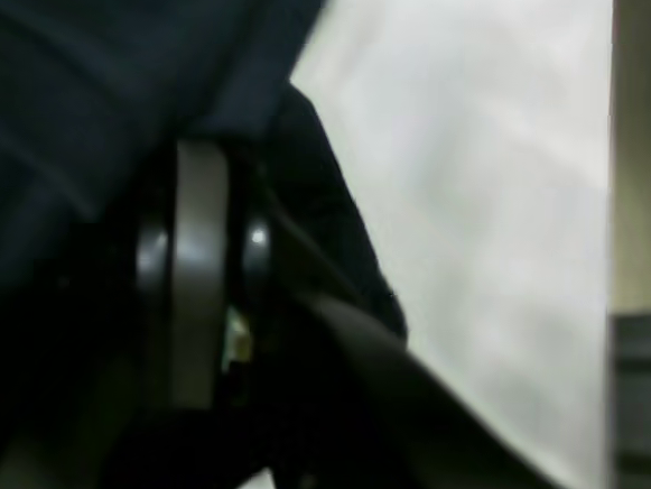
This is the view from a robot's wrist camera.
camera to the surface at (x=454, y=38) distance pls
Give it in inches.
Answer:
7.3 inches.
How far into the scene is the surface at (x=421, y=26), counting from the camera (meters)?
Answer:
0.179 meters.
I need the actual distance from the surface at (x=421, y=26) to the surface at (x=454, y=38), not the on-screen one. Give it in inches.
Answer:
0.4 inches.
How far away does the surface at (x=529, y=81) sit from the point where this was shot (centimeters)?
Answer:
19.6 centimeters.
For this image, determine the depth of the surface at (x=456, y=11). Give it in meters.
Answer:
0.186 meters.
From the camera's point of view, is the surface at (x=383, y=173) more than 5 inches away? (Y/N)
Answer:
Y.
